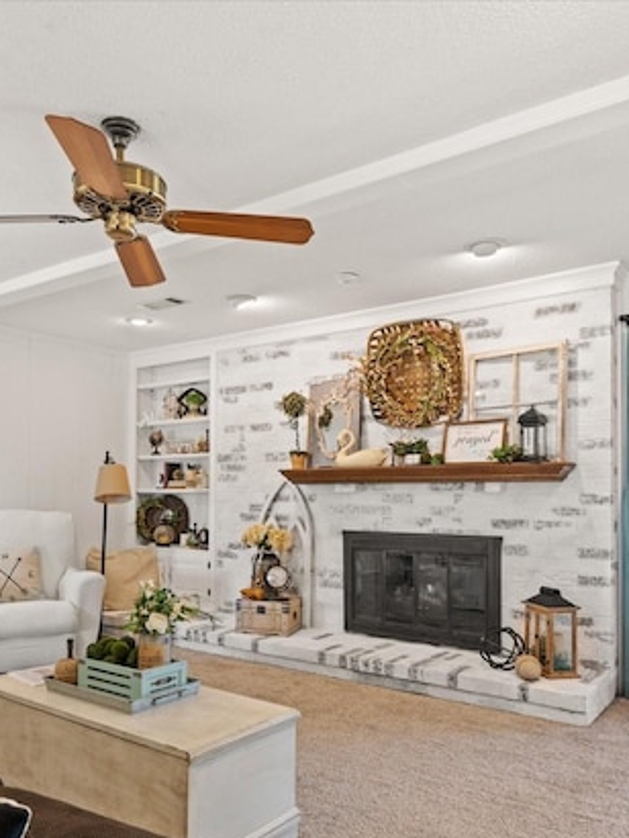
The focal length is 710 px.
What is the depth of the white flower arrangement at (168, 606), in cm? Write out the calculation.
Edges: (130, 612), (200, 612)
Actual span ≈ 24.4 cm
Span in the image = 200 - 130 = 70 px
Depth = focal length * actual span / span in the image = 710 * 24.4 / 70 = 247.5 cm
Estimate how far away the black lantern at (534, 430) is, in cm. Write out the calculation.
Edges: (532, 405), (532, 461)
Actual span ≈ 33.9 cm
Span in the image = 461 - 405 = 56 px
Depth = focal length * actual span / span in the image = 710 * 33.9 / 56 = 429.8 cm
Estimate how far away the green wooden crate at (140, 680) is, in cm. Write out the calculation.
Edges: (78, 680), (188, 682)
Actual span ≈ 37.4 cm
Span in the image = sqrt((188 - 78)^2 + (682 - 680)^2) = 110 px
Depth = focal length * actual span / span in the image = 710 * 37.4 / 110 = 241.4 cm
